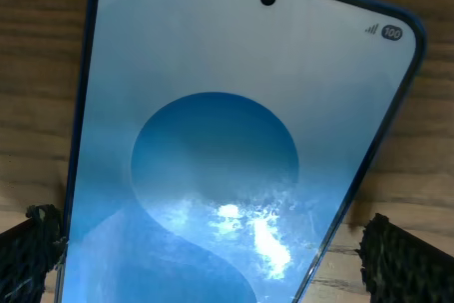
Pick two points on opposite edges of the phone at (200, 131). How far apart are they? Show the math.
True size ≈ 8.2 cm
Endpoints: (75, 117), (374, 152)
Apparent size = √((374 − 75)² + (152 − 117)²) = 301 px
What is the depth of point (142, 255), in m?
0.10
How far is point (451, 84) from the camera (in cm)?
8.4
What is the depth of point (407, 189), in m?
0.10
